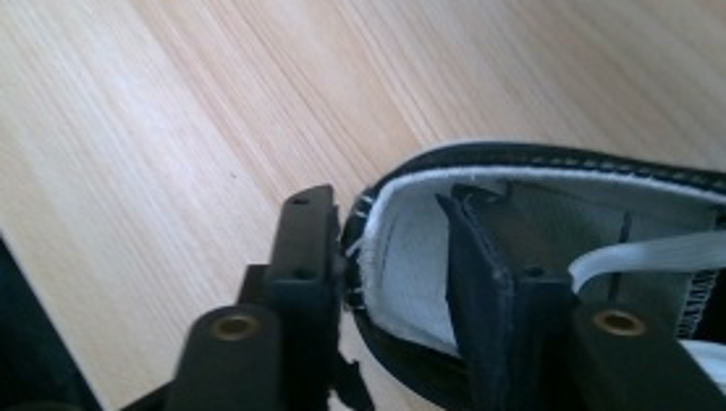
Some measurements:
The depth of point (200, 247) is 179 millimetres.
In this image, the depth of point (134, 247) is roughly 182 millimetres.
Seen from the camera, of point (163, 202) and point (517, 307) the further one is point (163, 202).
